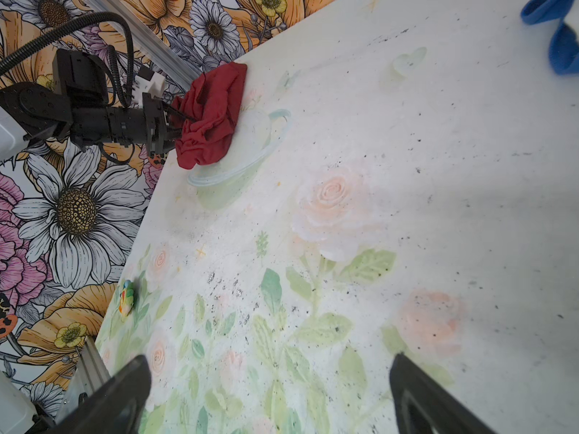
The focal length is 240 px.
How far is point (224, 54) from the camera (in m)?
0.626
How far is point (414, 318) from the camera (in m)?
0.194
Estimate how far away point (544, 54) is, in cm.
19.4
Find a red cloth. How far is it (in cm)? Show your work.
Position in the image: (211, 101)
Edges: (194, 165), (213, 69)
Apparent size = √((213 - 194)² + (165 - 69)²) = 98 px
Real size ≈ 20.2 cm
Depth = focal length · real size / apparent size = 240 · 20.2 / 98 = 49.5 cm
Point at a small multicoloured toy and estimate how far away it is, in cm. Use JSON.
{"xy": [127, 293], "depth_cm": 50.7}
